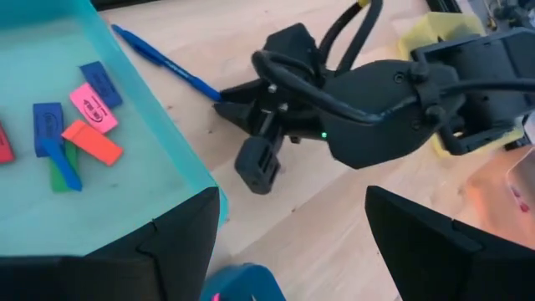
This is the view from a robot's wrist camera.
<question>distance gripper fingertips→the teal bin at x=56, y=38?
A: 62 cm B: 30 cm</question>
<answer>B</answer>
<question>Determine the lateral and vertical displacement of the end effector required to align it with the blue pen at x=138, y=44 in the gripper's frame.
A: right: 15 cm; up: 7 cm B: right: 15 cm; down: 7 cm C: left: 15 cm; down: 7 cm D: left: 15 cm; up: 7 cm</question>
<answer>D</answer>
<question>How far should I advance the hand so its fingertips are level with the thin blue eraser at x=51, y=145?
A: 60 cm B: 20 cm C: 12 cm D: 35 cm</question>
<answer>C</answer>
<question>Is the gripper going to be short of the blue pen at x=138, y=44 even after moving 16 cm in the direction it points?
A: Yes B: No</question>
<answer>A</answer>
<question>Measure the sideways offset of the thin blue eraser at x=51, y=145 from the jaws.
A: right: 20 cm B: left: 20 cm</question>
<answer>B</answer>
